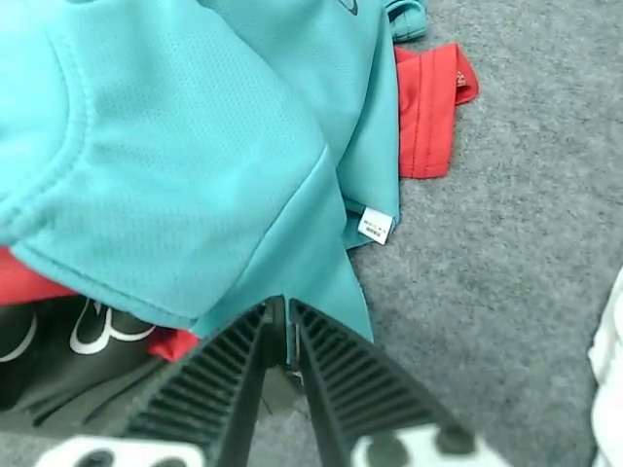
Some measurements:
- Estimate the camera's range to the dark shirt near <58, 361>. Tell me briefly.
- The dark shirt near <58, 361> appears at a camera distance of 14.3 centimetres.
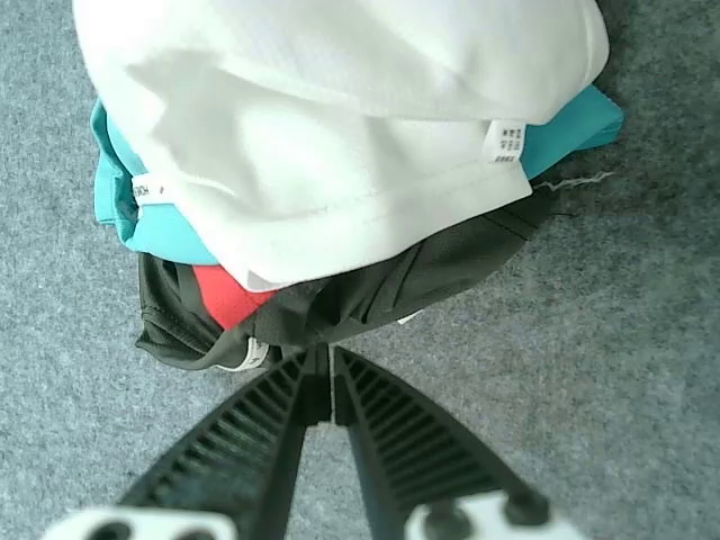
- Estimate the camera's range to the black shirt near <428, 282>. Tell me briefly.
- The black shirt near <428, 282> appears at a camera distance of 21.4 centimetres.
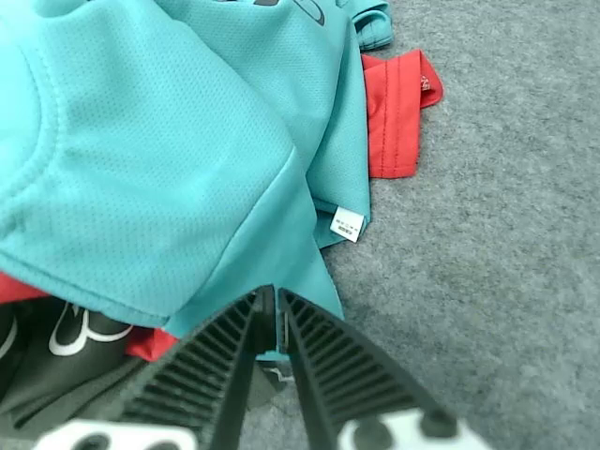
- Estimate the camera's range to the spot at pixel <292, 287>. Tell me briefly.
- The spot at pixel <292, 287> appears at a camera distance of 16.0 centimetres.
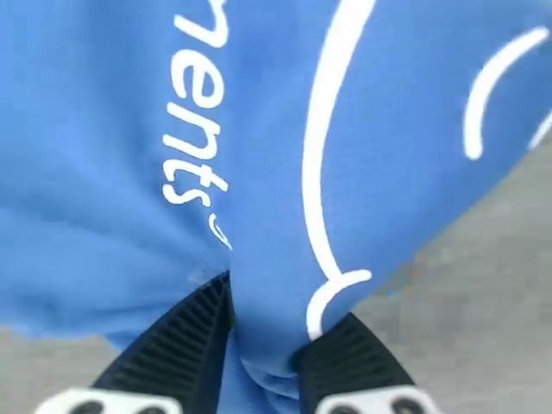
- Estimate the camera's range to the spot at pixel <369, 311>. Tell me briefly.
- The spot at pixel <369, 311> appears at a camera distance of 15.4 centimetres.
